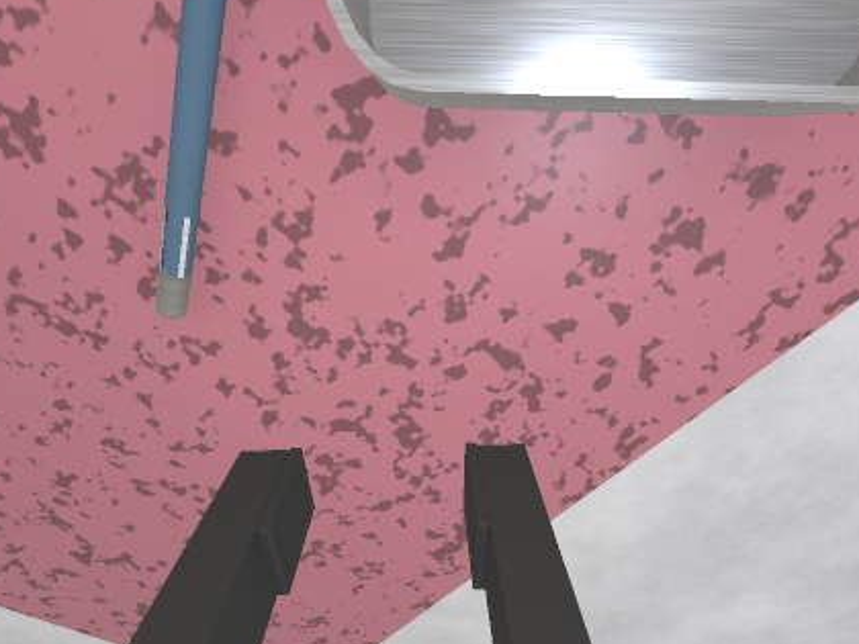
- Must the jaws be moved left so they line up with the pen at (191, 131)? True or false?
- true
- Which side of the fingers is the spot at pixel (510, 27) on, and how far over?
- 2.9 cm right
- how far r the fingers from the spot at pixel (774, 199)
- 12.6 cm
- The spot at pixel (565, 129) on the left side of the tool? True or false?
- false
